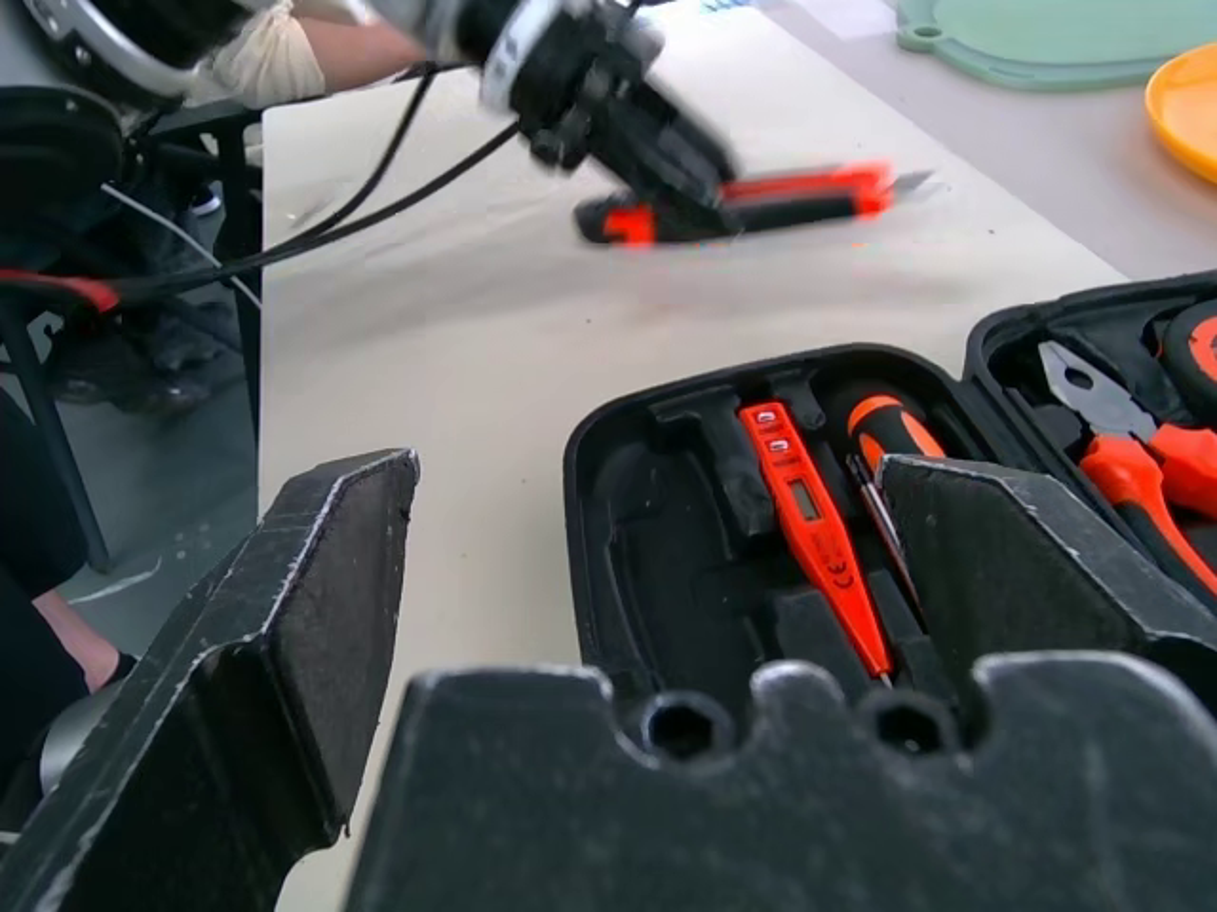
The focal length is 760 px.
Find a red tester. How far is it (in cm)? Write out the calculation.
Pixel: (811, 532)
Opposite edges: (790, 550), (844, 527)
Apparent span = √((844 - 790)² + (550 - 527)²) = 59 px
Actual span ≈ 1.8 cm
Depth = focal length × actual span / apparent span = 760 × 1.8 / 59 = 23.2 cm
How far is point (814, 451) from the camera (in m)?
0.261
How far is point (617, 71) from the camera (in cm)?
29.0
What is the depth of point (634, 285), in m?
0.363
